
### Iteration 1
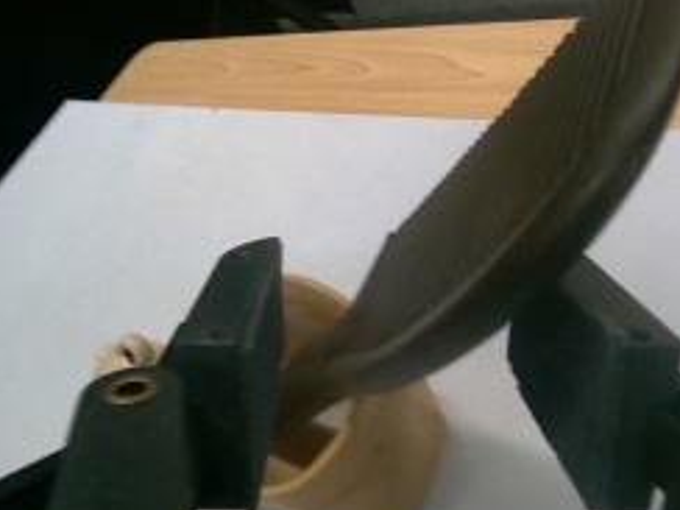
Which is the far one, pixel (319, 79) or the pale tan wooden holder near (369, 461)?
pixel (319, 79)

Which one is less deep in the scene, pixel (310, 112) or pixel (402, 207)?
pixel (402, 207)

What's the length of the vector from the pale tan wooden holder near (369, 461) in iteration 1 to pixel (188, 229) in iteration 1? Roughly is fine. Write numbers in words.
twenty-three centimetres


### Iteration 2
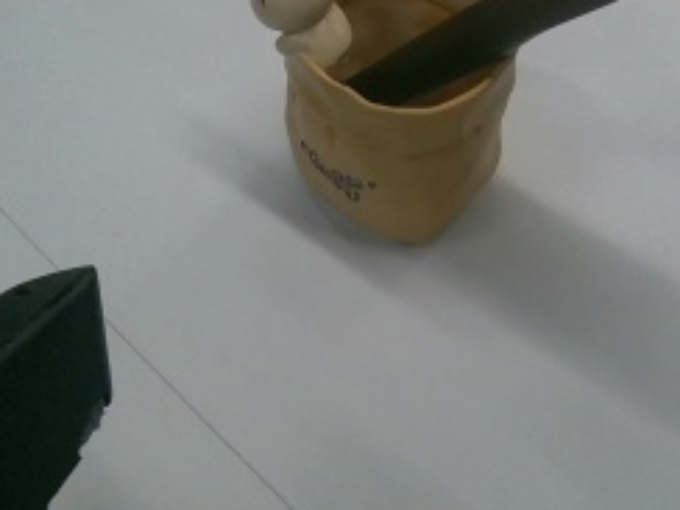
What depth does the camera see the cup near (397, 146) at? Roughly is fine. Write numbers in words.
nineteen centimetres

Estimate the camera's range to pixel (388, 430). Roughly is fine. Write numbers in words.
twenty-one centimetres

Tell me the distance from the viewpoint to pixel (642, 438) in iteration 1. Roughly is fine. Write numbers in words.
seven centimetres

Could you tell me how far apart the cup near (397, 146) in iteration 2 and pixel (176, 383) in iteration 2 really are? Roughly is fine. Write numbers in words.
twelve centimetres

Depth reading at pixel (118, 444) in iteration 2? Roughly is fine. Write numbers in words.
twenty-one centimetres

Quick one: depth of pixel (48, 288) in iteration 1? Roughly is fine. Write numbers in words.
thirty-nine centimetres

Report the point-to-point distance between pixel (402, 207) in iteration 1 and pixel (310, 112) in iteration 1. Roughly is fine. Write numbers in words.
eleven centimetres

